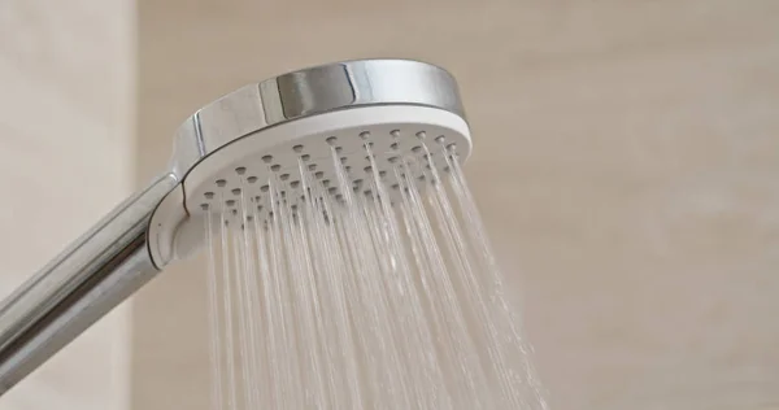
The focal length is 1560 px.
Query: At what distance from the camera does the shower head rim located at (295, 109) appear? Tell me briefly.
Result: The distance between the lens and the shower head rim located at (295, 109) is 538 mm.
